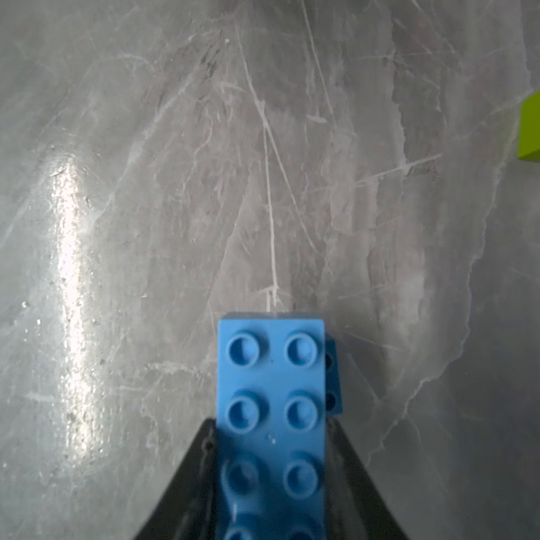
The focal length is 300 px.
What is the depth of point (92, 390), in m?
0.148
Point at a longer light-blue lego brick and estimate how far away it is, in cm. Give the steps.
Position in the image: (269, 349)
Endpoints: (217, 426), (324, 426)
Apparent size = 324 − 217 = 107 px
True size ≈ 2.9 cm
Distance = focal length × true size / apparent size = 300 × 2.9 / 107 = 8.1 cm
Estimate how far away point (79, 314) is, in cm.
14.9
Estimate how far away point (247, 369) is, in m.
0.084
